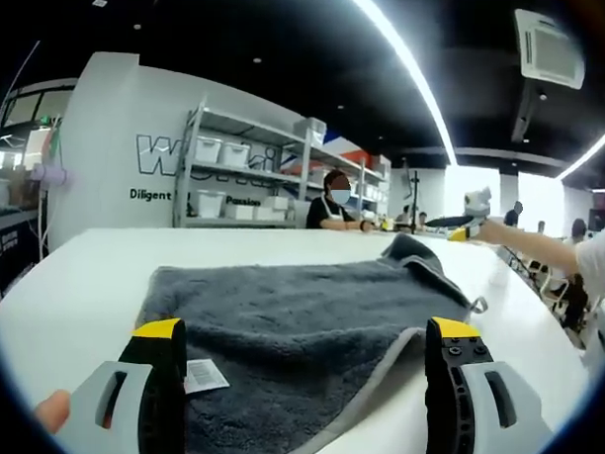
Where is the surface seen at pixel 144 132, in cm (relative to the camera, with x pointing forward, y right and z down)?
(174.4, -184.2, -111.7)

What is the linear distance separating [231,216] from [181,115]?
4.879ft

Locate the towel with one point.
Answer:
(301, 329)

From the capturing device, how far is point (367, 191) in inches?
163.12

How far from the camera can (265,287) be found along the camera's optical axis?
0.28 metres

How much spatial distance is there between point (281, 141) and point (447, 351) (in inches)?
120.62

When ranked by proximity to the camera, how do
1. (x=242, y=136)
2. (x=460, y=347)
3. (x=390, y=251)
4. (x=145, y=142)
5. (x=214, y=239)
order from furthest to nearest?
(x=242, y=136)
(x=145, y=142)
(x=214, y=239)
(x=390, y=251)
(x=460, y=347)

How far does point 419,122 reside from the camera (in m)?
3.41

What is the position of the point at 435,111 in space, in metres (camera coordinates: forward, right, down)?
(2.344, 2.003, -1.764)

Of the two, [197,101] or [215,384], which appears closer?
[215,384]

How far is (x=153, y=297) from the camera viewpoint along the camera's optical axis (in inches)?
6.39

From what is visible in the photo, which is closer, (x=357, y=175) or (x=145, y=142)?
(x=145, y=142)

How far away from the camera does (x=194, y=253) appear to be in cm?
45.0

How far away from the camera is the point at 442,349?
71mm

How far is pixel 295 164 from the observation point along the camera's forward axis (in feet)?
11.05

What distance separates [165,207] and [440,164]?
6.68 metres

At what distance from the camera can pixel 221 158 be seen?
2.02m

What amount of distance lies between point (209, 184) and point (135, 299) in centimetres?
258.3
